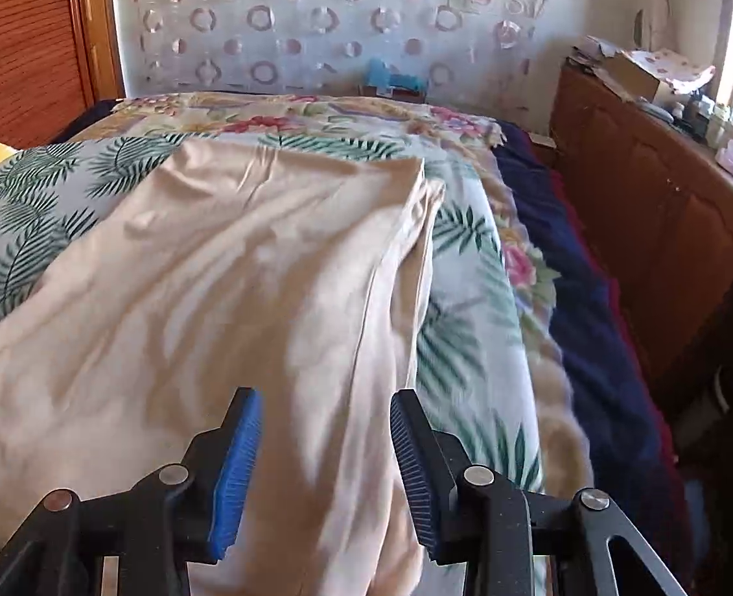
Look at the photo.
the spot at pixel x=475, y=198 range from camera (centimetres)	33.8
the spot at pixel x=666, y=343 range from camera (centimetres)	99.0
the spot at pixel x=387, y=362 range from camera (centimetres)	18.1
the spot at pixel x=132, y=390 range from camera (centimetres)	17.9
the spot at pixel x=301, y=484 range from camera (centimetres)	13.4
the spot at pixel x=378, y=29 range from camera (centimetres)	161.1
